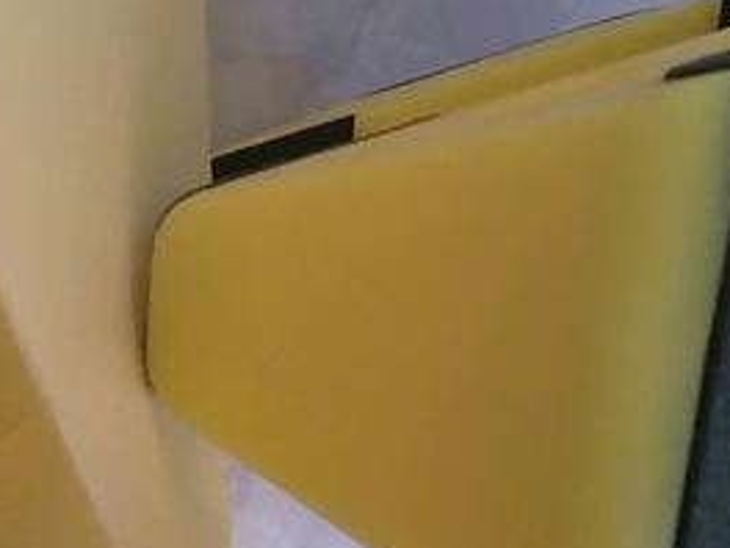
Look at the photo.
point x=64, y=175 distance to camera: 10 centimeters
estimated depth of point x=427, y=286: 6 centimeters
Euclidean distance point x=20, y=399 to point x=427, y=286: 5 centimeters
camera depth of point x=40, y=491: 10 centimeters
